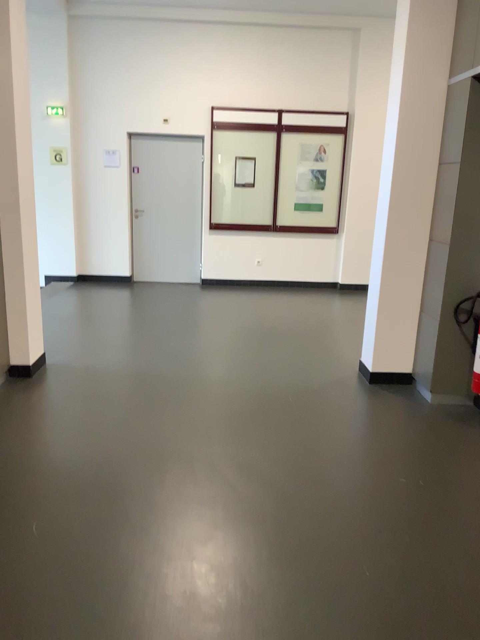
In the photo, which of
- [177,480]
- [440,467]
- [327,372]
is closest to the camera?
[177,480]

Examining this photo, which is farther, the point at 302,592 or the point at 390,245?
the point at 390,245

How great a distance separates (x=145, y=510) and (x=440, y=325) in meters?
2.27

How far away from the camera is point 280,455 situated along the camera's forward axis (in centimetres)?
289

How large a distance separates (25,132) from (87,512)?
256cm

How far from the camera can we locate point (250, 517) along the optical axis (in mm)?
2342

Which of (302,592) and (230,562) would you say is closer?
(302,592)

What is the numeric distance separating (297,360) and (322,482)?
185cm

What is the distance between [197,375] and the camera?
4.03 metres

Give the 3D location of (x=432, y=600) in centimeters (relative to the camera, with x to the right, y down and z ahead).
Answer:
(69, 101, 192)

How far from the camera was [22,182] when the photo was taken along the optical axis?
11.8 feet

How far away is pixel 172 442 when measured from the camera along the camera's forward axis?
9.77 feet

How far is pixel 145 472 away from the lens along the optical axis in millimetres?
2658

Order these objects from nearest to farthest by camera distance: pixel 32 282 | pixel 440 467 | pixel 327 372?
pixel 440 467, pixel 32 282, pixel 327 372

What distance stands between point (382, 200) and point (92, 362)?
252 centimetres

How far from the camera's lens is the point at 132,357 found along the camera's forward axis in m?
4.37

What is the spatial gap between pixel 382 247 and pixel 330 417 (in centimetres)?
128

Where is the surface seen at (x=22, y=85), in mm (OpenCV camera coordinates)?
(-1439, -1535, 3510)

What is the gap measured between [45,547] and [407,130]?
3220 millimetres

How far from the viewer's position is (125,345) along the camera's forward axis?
4680 mm

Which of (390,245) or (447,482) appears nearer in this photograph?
(447,482)

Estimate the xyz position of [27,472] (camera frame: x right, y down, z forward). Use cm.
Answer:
(-105, 76, 262)

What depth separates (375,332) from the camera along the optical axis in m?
3.97
